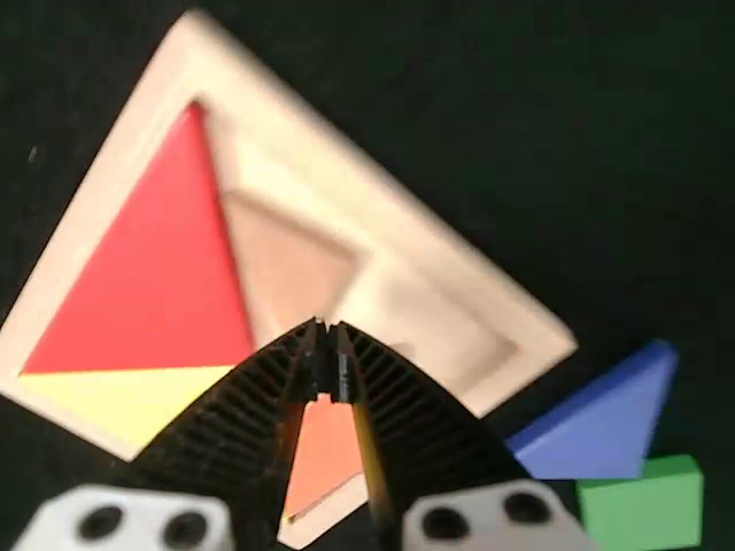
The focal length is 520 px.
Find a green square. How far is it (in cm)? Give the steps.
Position in the image: (643, 499)
Endpoints: (581, 512), (703, 499)
Size in pixels = √((703 − 581)² + (512 − 499)²) = 123 px
Physical size ≈ 3.8 cm
Depth = focal length × physical size / size in pixels = 520 × 3.8 / 123 = 16.1 cm
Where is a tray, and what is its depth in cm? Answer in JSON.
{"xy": [459, 287], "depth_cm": 13.2}
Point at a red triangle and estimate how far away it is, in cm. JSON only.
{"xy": [149, 276], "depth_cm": 13.4}
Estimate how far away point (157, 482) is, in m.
0.080
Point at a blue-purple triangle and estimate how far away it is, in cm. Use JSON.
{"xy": [597, 418], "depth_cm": 14.5}
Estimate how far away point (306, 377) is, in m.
0.116
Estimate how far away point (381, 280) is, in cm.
13.6
